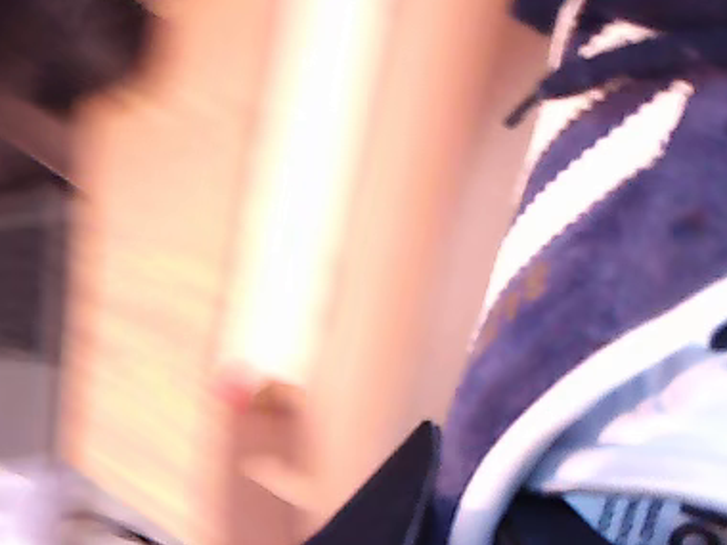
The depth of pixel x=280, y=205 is 49.7 cm.
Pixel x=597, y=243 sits 10.6 cm from the camera.
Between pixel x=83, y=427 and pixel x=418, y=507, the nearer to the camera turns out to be pixel x=418, y=507.
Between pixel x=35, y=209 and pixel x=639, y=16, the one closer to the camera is pixel x=639, y=16.
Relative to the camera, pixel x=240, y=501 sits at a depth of 53.2 cm.
